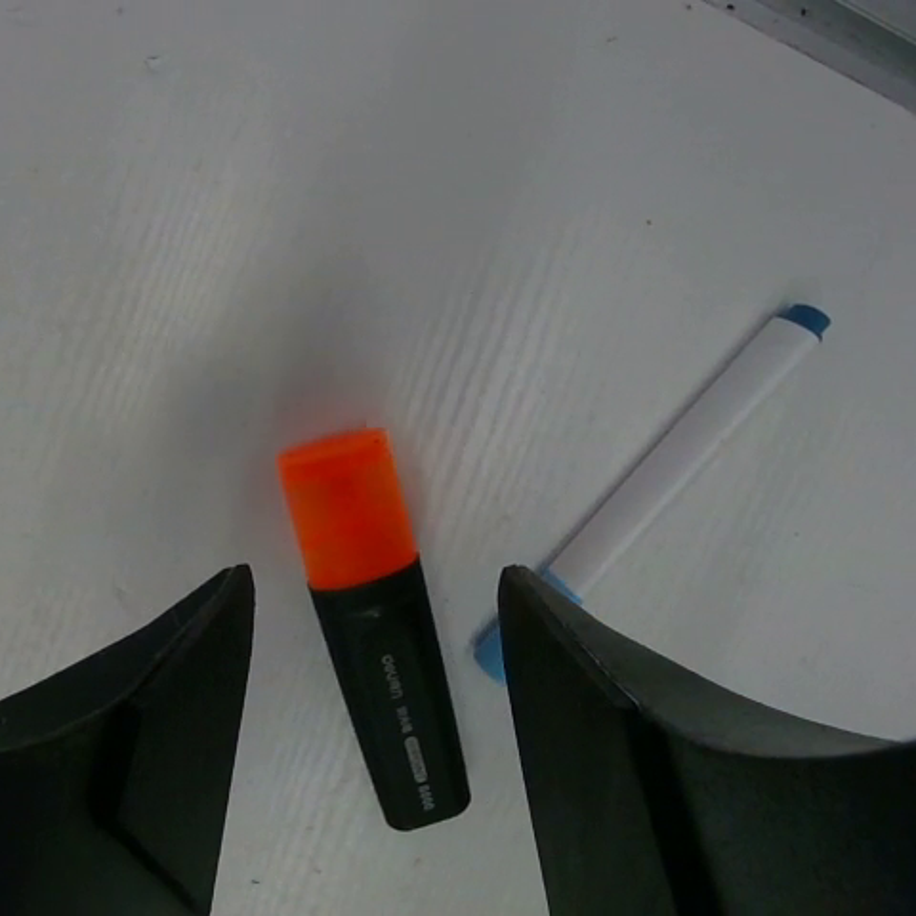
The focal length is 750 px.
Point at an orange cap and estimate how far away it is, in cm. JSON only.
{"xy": [350, 506], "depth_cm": 16.9}
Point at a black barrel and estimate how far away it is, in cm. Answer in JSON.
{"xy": [397, 707], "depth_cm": 18.2}
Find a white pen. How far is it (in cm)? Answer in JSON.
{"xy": [689, 447], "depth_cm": 19.1}
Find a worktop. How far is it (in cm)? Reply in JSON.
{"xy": [42, 287], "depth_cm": 16.6}
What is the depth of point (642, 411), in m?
0.19
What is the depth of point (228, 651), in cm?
12.6
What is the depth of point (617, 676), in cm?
9.2
